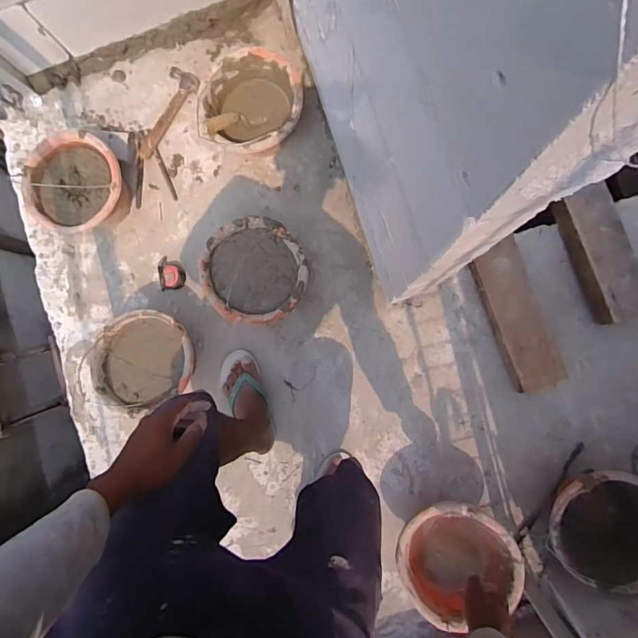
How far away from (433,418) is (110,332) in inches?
33.67

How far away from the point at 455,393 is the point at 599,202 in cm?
57.2

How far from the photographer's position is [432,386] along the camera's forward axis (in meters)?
1.129

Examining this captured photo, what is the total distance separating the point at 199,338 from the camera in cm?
119.4

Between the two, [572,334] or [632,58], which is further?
[572,334]

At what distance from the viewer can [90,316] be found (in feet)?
4.029

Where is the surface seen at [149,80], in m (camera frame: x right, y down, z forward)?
(-0.493, -0.692, 1.242)

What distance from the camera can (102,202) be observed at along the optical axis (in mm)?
1100

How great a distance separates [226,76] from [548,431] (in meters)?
1.241

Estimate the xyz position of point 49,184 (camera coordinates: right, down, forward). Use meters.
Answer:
(-0.703, -0.350, 1.118)

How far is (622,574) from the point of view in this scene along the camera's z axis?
936mm

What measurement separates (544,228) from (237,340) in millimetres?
869

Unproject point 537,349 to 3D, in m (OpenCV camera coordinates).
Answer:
(0.541, 0.077, 1.044)

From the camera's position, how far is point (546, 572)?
41.47 inches

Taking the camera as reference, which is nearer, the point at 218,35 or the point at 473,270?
the point at 473,270

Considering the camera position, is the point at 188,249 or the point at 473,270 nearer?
the point at 473,270

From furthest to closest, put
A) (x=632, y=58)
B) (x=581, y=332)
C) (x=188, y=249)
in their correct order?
(x=188, y=249), (x=581, y=332), (x=632, y=58)

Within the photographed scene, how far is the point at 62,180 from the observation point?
3.688 feet

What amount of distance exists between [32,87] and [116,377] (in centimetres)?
89.5

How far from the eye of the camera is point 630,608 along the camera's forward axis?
0.902 meters

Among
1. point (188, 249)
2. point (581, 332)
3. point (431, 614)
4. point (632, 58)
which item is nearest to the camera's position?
point (632, 58)

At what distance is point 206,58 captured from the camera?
4.051ft

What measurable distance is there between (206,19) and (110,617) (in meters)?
1.390
